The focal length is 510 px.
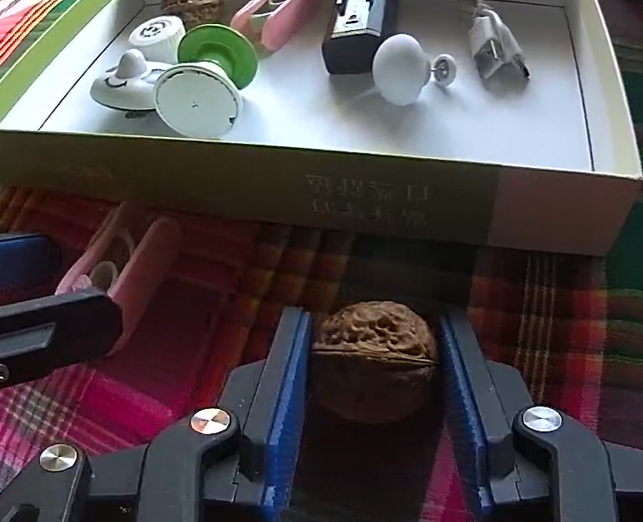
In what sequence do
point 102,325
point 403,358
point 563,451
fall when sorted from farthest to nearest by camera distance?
point 102,325 > point 403,358 > point 563,451

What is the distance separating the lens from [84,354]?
124 mm

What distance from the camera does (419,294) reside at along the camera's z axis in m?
0.142

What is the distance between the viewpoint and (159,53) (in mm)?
208

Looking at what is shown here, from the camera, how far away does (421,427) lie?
0.400 feet

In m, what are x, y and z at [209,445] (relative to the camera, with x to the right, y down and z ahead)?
(-0.019, 0.030, 0.079)

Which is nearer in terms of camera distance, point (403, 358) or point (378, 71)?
point (403, 358)

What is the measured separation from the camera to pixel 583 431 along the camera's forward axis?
74 mm

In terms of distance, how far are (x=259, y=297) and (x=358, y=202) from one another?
40 mm

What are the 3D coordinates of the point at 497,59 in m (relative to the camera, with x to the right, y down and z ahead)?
(0.066, -0.075, 0.174)

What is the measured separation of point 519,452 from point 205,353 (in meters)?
0.093

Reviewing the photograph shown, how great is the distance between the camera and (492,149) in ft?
0.541

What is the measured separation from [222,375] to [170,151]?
6.5cm

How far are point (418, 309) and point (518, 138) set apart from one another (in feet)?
0.244

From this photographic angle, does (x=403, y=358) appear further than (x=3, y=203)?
No

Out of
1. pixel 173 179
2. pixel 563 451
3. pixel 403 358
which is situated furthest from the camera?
pixel 173 179

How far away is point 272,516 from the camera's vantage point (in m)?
0.074

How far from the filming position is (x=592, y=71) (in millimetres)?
157

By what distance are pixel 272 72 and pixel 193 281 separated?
10.0 centimetres

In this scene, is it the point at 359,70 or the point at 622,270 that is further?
the point at 359,70

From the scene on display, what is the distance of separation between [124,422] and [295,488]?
0.172 ft

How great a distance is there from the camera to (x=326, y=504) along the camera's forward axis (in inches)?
4.54

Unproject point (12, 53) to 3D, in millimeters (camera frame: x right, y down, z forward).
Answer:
(-213, -130, 279)
